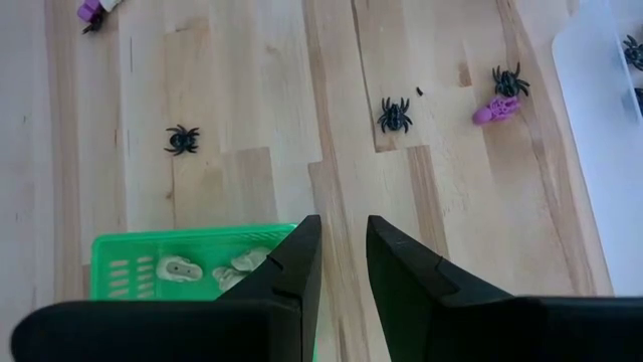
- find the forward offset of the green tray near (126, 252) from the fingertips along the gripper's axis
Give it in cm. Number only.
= 11
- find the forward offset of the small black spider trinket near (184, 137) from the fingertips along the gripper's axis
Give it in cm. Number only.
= 18
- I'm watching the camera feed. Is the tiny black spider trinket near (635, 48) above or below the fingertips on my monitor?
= above
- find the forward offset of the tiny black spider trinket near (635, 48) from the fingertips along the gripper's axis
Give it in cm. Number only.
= 18
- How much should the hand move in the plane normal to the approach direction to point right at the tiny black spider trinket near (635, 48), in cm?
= right 24 and up 6
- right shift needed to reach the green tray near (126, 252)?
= no
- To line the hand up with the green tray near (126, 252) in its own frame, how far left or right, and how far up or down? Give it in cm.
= left 15 and down 8
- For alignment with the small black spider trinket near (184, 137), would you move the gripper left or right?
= left
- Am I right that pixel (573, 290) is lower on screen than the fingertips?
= yes
